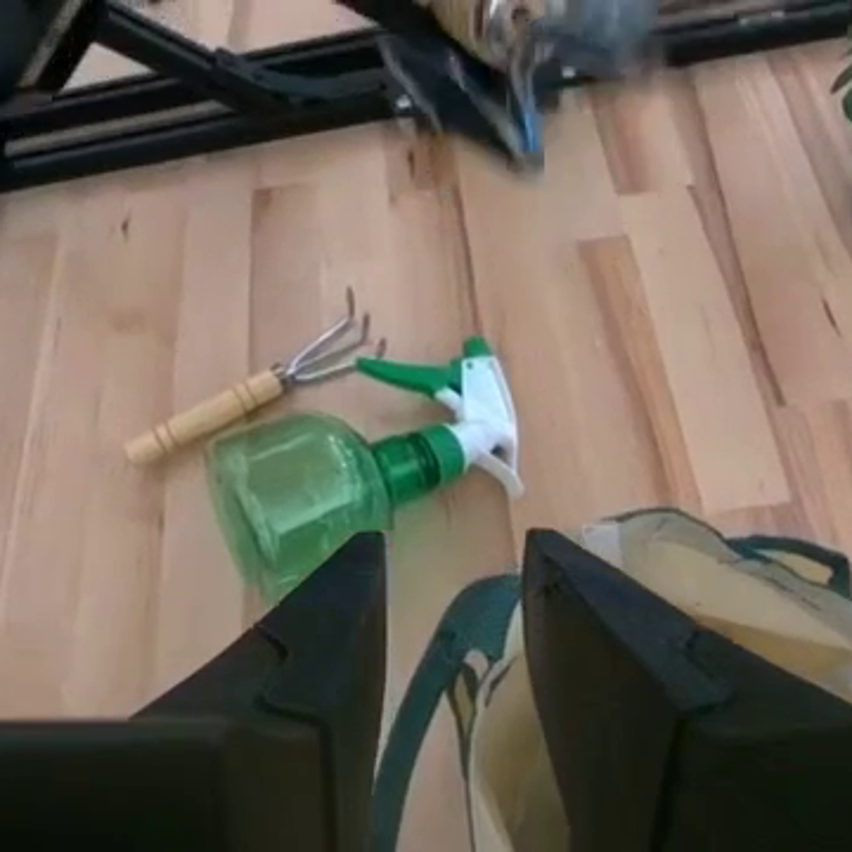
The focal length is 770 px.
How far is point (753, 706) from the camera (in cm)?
6.1
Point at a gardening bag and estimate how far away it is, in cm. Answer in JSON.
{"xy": [758, 588], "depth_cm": 22.6}
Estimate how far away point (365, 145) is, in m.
0.521
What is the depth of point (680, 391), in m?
0.402
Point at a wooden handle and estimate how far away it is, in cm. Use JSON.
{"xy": [233, 403], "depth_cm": 42.9}
